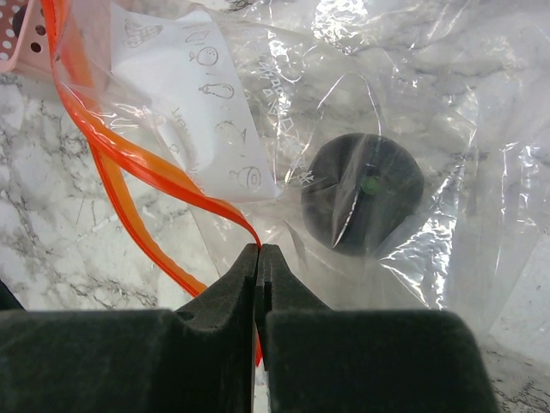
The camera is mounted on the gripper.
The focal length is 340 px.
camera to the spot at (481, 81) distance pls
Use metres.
0.184m
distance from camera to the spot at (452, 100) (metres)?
0.190m
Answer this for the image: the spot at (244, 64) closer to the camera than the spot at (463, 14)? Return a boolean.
false
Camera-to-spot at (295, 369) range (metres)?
0.031m
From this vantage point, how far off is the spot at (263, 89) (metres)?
0.253m
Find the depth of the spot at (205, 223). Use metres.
0.266m
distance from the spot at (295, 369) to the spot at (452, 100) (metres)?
0.202m
